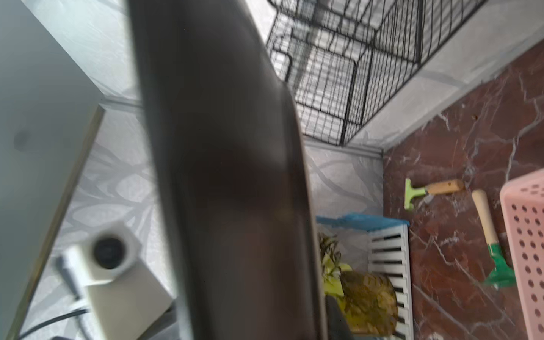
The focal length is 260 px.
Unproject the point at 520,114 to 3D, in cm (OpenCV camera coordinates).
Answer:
(41.7, -8.7, 38.2)

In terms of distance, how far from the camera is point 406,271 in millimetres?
620

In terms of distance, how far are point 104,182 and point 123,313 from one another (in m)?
0.765

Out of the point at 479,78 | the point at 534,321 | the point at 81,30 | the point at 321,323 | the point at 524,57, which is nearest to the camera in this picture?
the point at 321,323

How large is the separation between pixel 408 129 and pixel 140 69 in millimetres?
792

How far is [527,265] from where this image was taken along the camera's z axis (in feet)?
0.956

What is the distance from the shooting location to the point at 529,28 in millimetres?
385

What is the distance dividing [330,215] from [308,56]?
500 millimetres

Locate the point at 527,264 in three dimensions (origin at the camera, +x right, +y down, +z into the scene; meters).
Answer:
(0.320, 0.111, 0.292)

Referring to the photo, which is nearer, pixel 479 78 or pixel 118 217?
pixel 479 78

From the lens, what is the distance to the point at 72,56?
2.268 feet

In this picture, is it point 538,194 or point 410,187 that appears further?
point 410,187

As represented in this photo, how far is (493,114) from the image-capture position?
17.15 inches

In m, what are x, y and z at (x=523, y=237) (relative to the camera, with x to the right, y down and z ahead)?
(0.328, 0.082, 0.303)

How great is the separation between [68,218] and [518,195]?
40.71 inches

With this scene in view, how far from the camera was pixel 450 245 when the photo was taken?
1.648ft

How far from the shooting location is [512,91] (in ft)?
1.312

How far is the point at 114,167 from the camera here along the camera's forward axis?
845mm

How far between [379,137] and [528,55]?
1.485ft

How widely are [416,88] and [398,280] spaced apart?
45.6 cm

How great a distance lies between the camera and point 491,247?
15.46 inches

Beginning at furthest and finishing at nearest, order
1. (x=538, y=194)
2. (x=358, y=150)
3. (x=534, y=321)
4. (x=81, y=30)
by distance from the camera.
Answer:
(x=358, y=150)
(x=81, y=30)
(x=538, y=194)
(x=534, y=321)

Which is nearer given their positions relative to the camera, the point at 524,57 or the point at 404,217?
the point at 524,57
